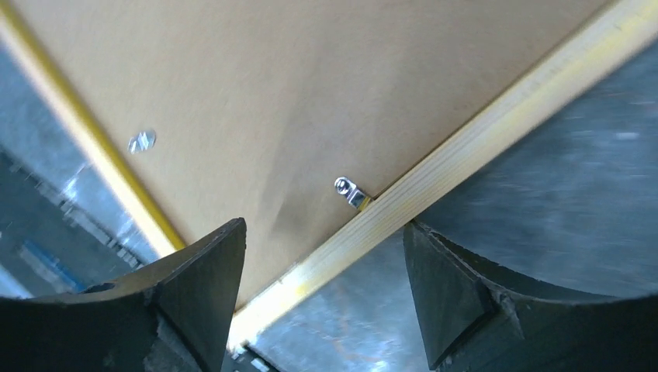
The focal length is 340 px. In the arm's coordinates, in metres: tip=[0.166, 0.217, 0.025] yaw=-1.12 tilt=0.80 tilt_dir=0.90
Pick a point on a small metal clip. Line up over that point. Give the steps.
Small metal clip: at (348, 190)
Where the gripper would land: (336, 216)
Gap right in the image ~ 0.006 m
Gap up in the image ~ 0.014 m
Image right, in the arm's axes = (cos(yaw), sin(yaw)) = (cos(-1.12), sin(-1.12)) = (0.436, -0.900)
Image up, in the arm's axes = (-sin(yaw), cos(yaw)) = (0.900, 0.436)
Move = gap right * image right + gap up * image up = 0.006 * (0.436, -0.900) + 0.014 * (0.900, 0.436) = (0.015, 0.001) m
New position = tip + move = (0.166, 0.217) + (0.015, 0.001) = (0.181, 0.218) m
Distance to move = sqrt(0.015**2 + 0.001**2) = 0.015 m
Lined up before the move (within 0.02 m)? 0.015 < 0.02, so yes
